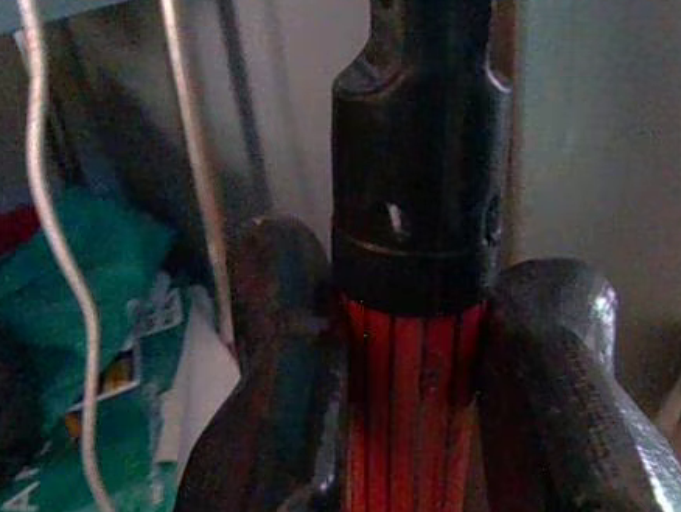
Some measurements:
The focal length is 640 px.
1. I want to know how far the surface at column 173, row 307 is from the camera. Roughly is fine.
approx. 63 centimetres
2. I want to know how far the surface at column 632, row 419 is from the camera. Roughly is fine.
approx. 6 centimetres
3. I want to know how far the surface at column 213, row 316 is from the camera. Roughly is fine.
approx. 60 centimetres
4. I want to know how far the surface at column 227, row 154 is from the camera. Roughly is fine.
approx. 55 centimetres
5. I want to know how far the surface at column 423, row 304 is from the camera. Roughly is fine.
approx. 8 centimetres
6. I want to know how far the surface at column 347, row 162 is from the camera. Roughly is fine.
approx. 7 centimetres
